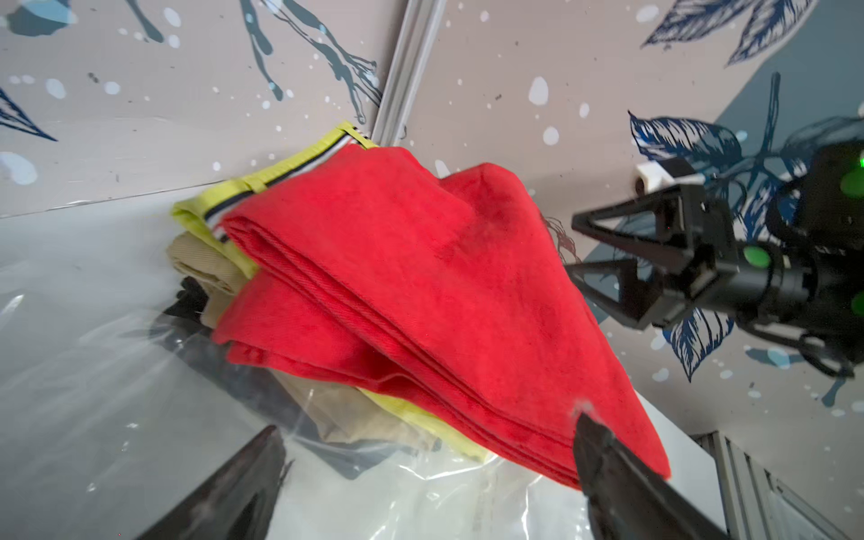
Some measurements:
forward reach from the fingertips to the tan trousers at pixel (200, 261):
13 cm.
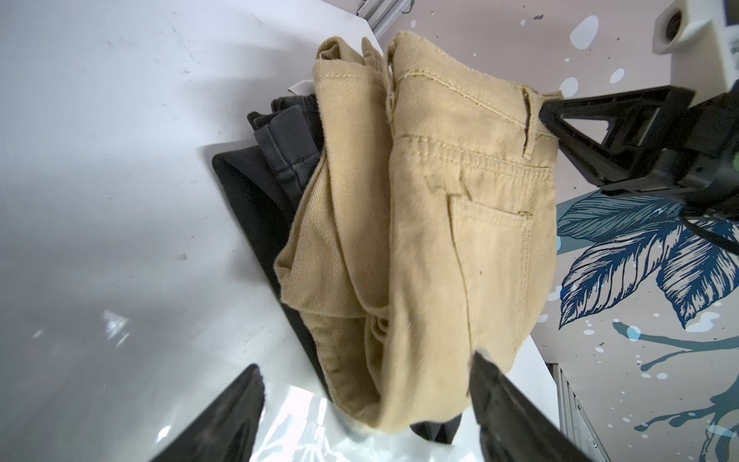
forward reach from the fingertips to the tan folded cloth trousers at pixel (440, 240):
6 cm.
